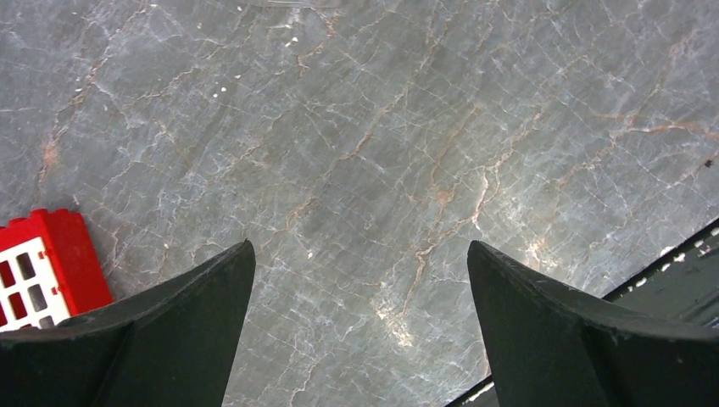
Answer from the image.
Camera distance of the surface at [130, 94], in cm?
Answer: ~25.5 centimeters
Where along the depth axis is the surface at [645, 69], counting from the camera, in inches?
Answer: ~10.0 inches
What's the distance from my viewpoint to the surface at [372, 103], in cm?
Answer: ~25.6 centimeters
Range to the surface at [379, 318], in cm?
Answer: ~27.5 centimeters
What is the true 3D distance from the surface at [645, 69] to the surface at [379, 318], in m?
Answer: ~0.260 meters
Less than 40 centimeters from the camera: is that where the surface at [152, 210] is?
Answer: yes
